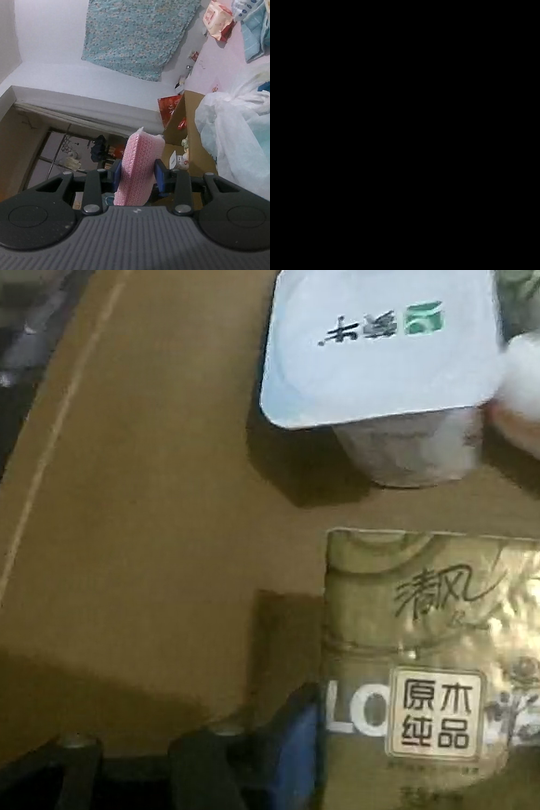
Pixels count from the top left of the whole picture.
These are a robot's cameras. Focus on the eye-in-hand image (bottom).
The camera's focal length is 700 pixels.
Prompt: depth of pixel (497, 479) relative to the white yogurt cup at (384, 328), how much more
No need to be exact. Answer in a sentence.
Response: Compared with the white yogurt cup at (384, 328), pixel (497, 479) is farther from the lens by 36 mm.

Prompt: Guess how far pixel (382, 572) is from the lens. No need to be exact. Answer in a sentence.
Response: Pixel (382, 572) lies at roughly 128 mm from the camera.

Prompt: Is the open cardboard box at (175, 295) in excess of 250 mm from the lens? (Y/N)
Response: N

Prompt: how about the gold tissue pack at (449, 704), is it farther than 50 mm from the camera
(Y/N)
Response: Y

